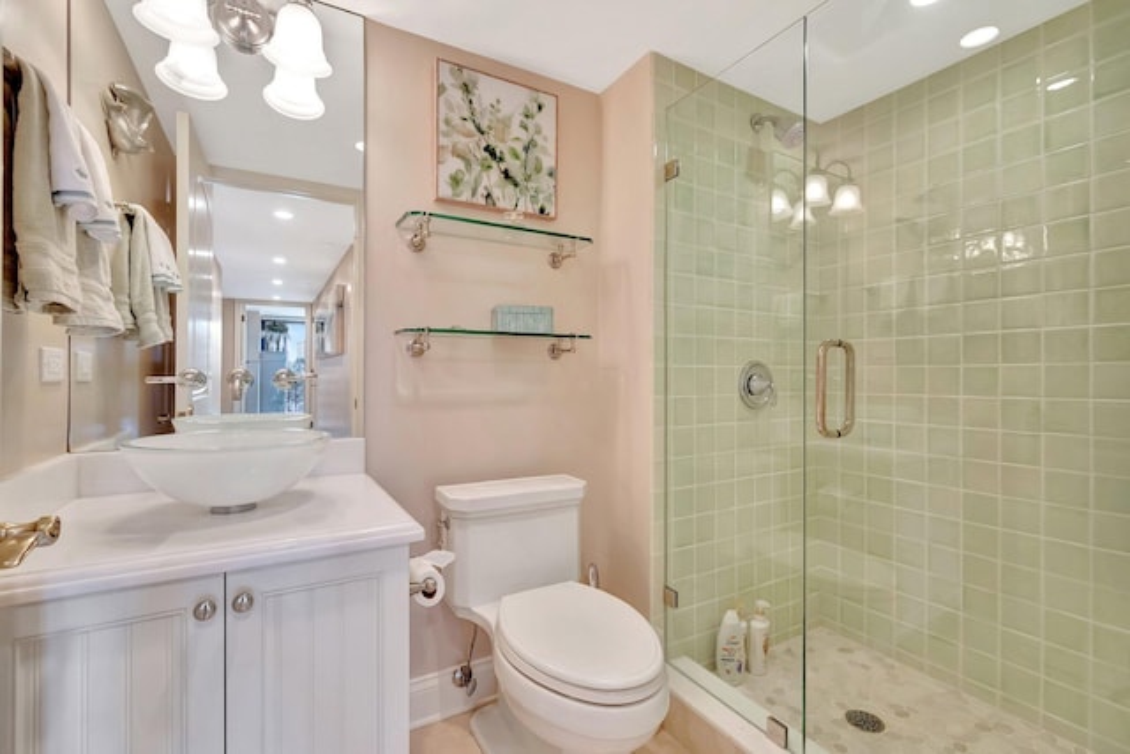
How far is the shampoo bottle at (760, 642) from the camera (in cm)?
175.4
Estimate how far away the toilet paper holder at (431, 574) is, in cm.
115.5
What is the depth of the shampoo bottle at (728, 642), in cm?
172.1
